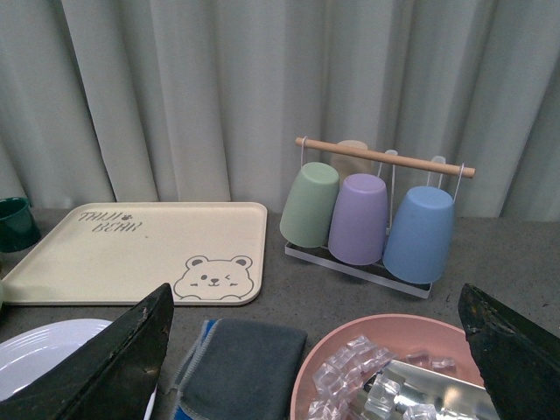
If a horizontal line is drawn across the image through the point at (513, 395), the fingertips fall above it.
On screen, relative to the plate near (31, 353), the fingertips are higher.
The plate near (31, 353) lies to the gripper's left.
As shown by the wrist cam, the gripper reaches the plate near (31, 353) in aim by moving down.
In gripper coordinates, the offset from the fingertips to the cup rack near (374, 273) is 12.9 cm to the right, 26.3 cm down and 32.5 cm forward.
